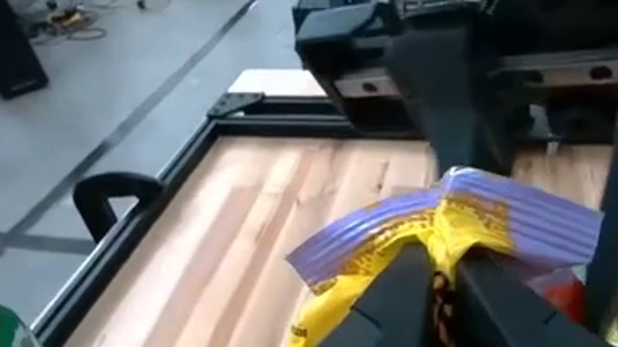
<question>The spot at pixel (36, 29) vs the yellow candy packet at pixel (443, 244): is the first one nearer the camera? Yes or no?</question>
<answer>No</answer>
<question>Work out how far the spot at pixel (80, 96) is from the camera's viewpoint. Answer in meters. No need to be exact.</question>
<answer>3.10 m</answer>
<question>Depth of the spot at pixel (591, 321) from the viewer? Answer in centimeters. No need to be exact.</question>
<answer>11 cm</answer>
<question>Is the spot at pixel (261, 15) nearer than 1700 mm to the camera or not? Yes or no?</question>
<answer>No</answer>
